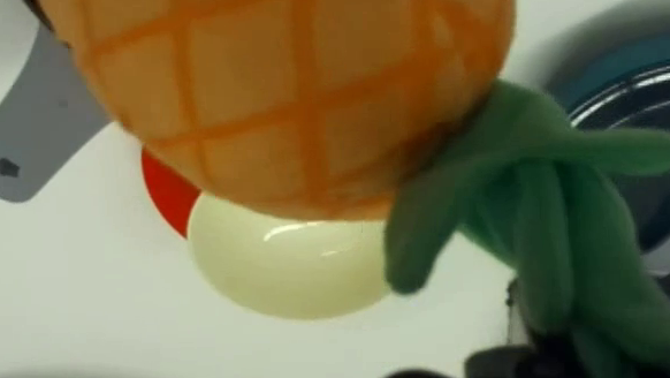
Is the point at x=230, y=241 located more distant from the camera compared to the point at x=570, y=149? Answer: yes
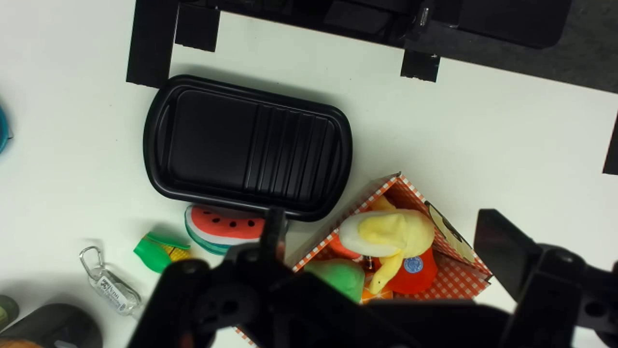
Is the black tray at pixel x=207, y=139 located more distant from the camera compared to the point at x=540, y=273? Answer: yes
